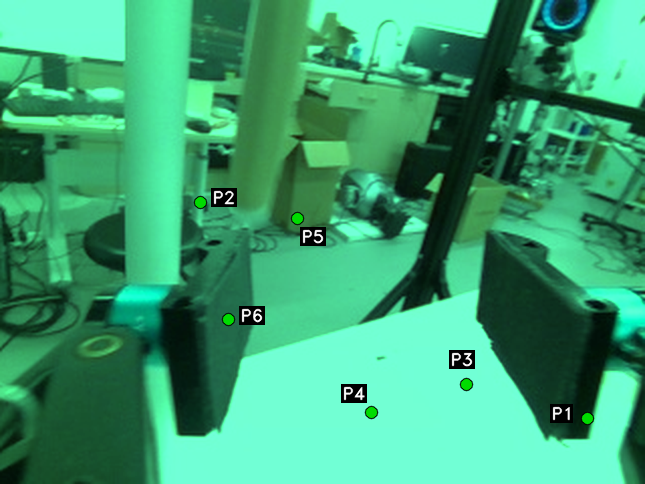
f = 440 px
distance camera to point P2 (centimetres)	203.4
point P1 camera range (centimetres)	7.4
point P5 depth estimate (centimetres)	241.4
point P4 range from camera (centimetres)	49.1
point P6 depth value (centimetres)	8.2
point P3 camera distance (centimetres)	56.4
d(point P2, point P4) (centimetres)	170.5
